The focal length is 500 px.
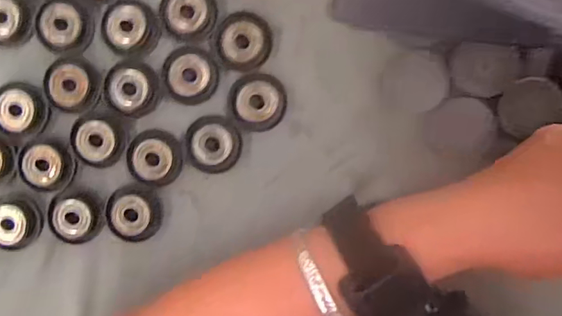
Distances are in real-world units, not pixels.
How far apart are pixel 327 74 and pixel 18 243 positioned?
20.2cm

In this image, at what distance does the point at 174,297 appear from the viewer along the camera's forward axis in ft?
0.834

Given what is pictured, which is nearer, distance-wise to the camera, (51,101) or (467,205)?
(467,205)

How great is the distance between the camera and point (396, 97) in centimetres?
28.1

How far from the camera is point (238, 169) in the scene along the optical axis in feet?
0.922

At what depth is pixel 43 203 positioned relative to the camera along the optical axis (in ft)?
0.913

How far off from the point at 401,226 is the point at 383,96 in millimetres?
80

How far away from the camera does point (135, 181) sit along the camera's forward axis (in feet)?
0.917

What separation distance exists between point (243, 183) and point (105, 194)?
3.12 inches

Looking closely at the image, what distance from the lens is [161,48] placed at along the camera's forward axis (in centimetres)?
27.1

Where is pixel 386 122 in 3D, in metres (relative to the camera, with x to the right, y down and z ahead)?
(0.057, -0.020, 0.283)

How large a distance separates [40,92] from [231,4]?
12.0cm

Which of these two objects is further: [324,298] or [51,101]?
[51,101]

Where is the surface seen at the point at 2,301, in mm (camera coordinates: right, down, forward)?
(-168, 86, 289)

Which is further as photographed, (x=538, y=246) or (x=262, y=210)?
(x=262, y=210)

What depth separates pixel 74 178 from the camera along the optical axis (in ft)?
0.908

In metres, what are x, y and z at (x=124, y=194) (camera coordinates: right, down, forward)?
(-0.090, 0.021, 0.280)

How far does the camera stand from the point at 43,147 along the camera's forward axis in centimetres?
27.3

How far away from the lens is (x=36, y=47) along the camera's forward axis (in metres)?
0.270

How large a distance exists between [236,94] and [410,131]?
0.098 m

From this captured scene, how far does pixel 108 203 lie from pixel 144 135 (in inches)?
1.77
